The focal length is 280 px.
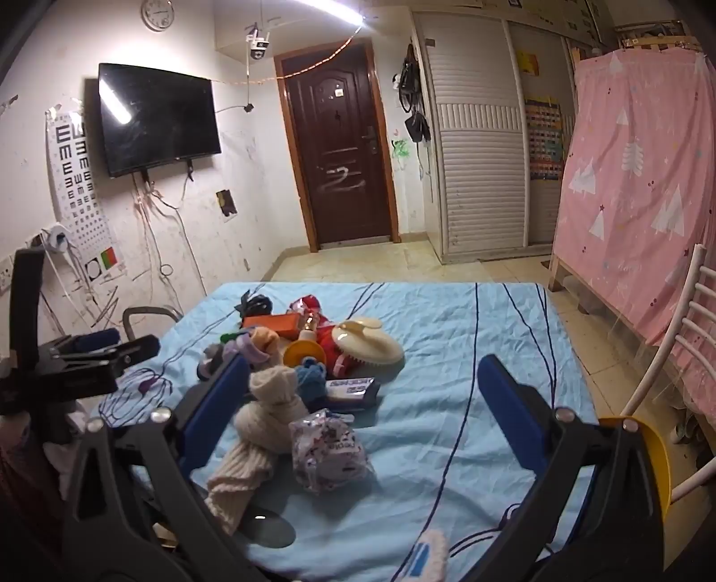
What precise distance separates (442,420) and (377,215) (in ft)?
8.260

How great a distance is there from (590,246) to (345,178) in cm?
208.9

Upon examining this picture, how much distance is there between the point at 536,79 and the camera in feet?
4.521

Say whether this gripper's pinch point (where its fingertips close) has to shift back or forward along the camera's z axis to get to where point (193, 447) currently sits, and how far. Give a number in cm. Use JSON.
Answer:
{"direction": "back", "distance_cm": 6.9}

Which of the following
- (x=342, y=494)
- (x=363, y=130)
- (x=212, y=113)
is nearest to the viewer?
(x=342, y=494)

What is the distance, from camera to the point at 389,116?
2122 mm

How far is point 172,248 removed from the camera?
3.774 feet

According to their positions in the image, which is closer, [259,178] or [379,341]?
[379,341]

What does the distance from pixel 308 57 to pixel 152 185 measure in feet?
6.227

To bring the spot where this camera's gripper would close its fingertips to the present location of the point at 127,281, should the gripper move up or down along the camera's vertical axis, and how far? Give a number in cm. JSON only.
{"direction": "up", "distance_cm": 3.9}

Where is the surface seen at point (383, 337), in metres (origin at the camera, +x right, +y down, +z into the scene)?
(0.022, 0.059, 0.288)

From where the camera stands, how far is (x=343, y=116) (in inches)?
86.08

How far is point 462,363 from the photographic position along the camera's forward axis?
261 mm

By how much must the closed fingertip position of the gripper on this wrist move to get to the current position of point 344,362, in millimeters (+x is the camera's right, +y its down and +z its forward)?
(-19, 42, 135)

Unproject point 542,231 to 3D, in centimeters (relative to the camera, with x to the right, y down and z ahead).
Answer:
(152.7, -43.3, 196.4)

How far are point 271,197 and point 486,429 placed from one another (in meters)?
2.691

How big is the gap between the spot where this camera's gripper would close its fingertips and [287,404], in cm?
9.7

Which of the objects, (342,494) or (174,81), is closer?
(342,494)

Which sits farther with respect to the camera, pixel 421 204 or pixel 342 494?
pixel 421 204

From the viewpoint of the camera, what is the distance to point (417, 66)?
1.439m

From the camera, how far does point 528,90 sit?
1432mm

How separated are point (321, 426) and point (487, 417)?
139 millimetres

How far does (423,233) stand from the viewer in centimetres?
263.6

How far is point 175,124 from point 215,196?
608mm

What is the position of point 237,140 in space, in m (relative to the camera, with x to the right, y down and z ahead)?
(-1.011, -1.141, 1.846)

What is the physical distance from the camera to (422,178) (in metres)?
2.286

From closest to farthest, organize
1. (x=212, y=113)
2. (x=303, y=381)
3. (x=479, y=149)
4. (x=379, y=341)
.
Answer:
(x=303, y=381) < (x=379, y=341) < (x=212, y=113) < (x=479, y=149)
